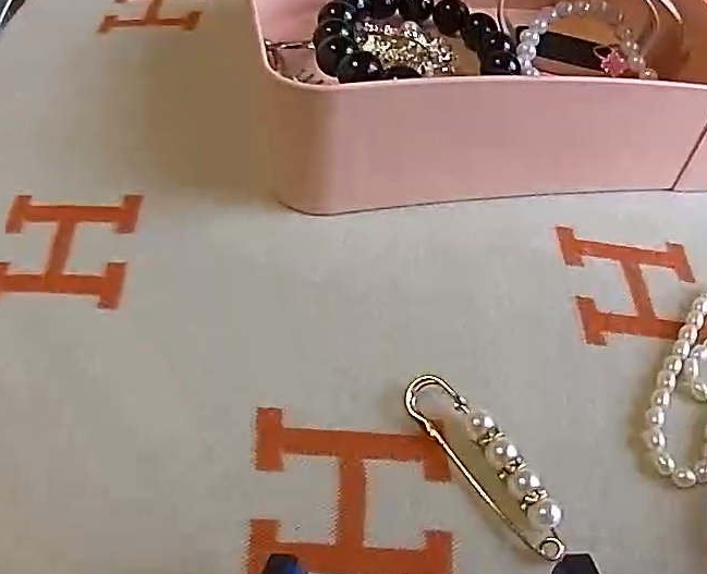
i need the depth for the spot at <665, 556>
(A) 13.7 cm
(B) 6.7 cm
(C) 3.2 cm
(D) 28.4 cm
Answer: (A)
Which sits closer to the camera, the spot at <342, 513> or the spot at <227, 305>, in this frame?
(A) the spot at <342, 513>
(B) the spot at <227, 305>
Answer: (A)
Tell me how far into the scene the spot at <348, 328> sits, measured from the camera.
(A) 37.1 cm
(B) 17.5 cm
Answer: (B)
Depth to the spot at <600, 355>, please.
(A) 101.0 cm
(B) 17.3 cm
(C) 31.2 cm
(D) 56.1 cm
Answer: (B)
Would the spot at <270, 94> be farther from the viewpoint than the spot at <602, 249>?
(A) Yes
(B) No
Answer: (B)
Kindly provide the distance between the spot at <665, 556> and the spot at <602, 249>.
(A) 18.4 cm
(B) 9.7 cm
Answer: (B)
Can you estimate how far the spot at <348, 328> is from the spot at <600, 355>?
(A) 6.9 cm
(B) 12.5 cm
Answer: (A)
